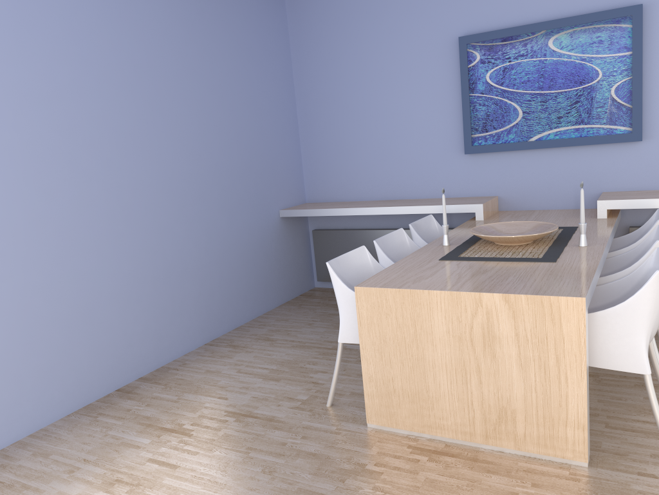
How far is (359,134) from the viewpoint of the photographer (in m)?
5.08

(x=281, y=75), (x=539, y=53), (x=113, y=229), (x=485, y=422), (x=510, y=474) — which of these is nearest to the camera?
(x=510, y=474)

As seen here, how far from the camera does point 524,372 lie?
2373 millimetres

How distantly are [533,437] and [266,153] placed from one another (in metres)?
3.31

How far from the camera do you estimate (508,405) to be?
2.44m

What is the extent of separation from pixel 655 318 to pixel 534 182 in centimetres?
231

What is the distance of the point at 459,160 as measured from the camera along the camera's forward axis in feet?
15.4

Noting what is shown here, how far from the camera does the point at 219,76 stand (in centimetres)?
441

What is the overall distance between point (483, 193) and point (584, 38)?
1315 millimetres

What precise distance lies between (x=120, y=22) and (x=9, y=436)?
2.51 meters

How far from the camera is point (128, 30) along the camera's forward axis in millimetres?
3652

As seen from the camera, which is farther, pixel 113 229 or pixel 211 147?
pixel 211 147

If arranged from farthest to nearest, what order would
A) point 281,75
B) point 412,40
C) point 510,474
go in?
point 281,75, point 412,40, point 510,474

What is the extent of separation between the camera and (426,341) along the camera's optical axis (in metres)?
2.57

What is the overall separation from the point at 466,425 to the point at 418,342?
0.42 meters

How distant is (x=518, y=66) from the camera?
4.26 metres

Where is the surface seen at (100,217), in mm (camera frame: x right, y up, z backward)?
(-1396, 183, -3482)

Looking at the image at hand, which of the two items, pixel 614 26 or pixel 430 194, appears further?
pixel 430 194

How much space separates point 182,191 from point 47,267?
1.15m

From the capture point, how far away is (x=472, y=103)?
448 centimetres

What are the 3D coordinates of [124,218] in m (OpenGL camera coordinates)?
(-1.31, 0.18, -3.64)

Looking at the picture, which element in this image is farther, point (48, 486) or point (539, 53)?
point (539, 53)

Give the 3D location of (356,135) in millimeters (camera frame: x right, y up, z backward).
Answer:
(239, 1003, -5100)
